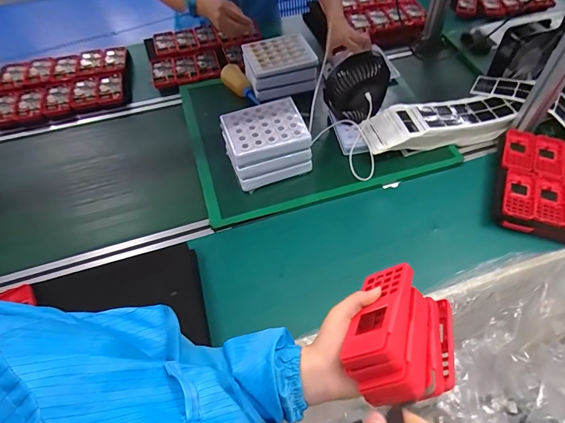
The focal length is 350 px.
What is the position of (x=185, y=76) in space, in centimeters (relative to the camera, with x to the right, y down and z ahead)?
(-25.6, -36.2, 104.3)

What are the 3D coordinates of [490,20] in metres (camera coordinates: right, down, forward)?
(0.714, -0.649, 1.193)

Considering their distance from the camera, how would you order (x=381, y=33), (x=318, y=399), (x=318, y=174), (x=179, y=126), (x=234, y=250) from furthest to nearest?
1. (x=381, y=33)
2. (x=179, y=126)
3. (x=318, y=174)
4. (x=234, y=250)
5. (x=318, y=399)

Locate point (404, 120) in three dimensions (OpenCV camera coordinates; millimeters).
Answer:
(280, -204, 794)

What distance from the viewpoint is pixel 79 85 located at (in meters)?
1.02

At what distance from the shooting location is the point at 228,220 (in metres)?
0.76

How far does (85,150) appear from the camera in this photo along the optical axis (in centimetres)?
94.4

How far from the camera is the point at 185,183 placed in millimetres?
811

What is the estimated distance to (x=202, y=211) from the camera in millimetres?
778

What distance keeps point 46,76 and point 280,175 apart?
727mm

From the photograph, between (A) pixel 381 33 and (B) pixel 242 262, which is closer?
(B) pixel 242 262

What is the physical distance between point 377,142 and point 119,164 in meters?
0.60

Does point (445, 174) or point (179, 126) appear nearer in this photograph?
point (445, 174)

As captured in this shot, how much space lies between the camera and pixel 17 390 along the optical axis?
12.5 centimetres

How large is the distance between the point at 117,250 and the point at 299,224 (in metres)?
0.37

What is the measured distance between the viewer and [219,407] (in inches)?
9.44

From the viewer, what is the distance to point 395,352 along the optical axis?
29.2 cm

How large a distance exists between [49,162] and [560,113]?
124.8 cm

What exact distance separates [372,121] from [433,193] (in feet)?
0.71

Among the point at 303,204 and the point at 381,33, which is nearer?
the point at 303,204

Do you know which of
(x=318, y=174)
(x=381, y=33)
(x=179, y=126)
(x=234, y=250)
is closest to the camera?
(x=234, y=250)

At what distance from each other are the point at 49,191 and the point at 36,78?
0.39m

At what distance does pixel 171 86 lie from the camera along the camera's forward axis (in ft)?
3.38
